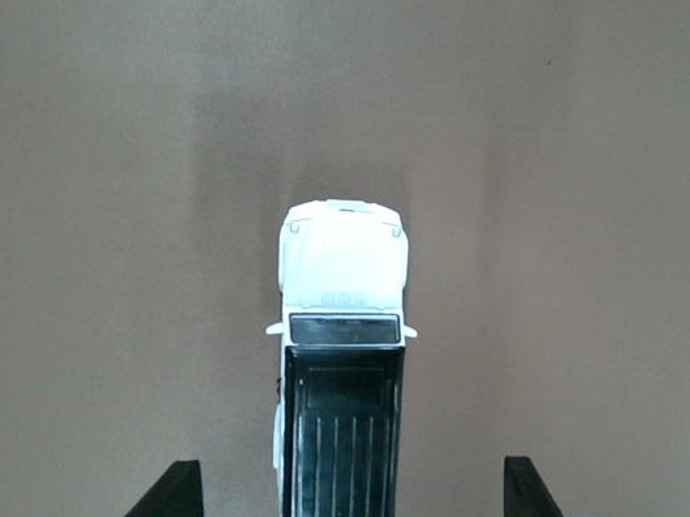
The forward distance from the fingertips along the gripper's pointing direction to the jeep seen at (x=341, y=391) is 22 mm.
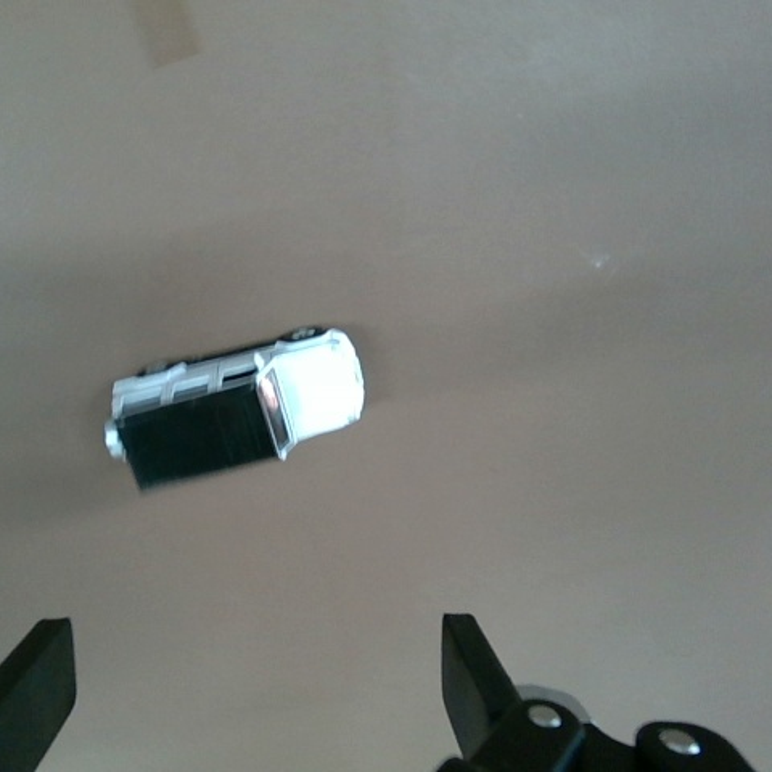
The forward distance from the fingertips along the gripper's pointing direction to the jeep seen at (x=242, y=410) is 136 mm.
